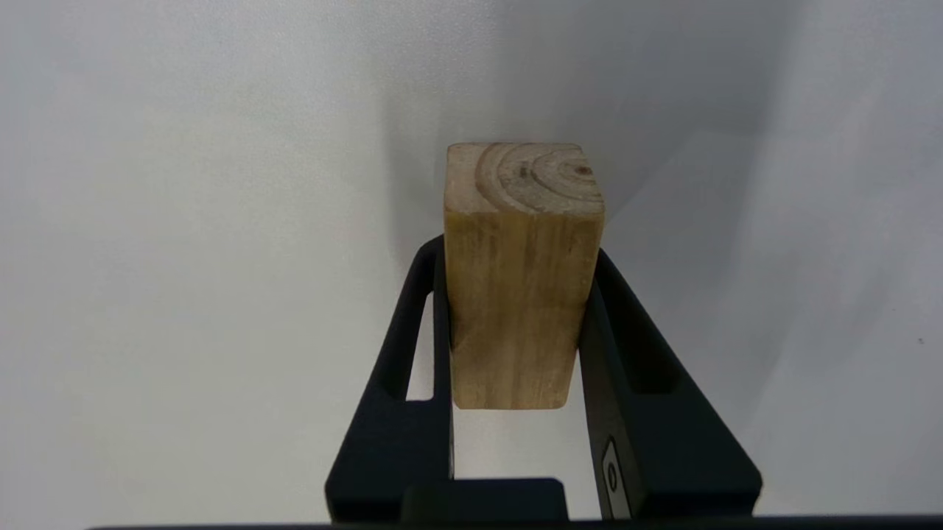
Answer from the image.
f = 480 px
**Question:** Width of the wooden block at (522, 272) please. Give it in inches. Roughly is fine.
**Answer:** 1 in

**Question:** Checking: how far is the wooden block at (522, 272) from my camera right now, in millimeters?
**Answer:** 93 mm

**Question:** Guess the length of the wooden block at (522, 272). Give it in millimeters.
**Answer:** 64 mm

